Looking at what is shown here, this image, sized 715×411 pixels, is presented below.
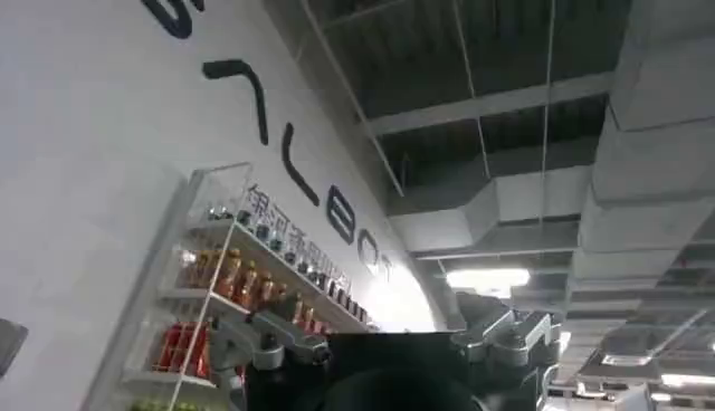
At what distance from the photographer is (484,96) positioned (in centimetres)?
278.0

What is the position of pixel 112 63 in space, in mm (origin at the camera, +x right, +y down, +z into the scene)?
(-973, -582, 1426)

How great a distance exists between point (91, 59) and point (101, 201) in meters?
0.53

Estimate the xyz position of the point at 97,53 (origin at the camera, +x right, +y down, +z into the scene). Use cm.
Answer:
(-99.5, -60.1, 137.8)

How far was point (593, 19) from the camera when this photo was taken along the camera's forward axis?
2.52 meters

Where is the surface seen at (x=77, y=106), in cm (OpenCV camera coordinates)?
(-99.7, -37.2, 128.3)

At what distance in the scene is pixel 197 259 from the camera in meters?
1.53

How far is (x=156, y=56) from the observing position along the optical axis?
5.308 feet

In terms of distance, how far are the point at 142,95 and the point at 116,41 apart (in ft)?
0.71

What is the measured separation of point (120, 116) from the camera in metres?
1.42

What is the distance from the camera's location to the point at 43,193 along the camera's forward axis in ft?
3.76

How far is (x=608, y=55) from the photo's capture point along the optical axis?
2.41 meters

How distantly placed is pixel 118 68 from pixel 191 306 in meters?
0.98

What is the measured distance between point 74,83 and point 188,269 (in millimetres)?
781

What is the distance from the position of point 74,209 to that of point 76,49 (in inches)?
23.07

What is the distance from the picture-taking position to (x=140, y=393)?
1.26 meters

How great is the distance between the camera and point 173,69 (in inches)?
66.38
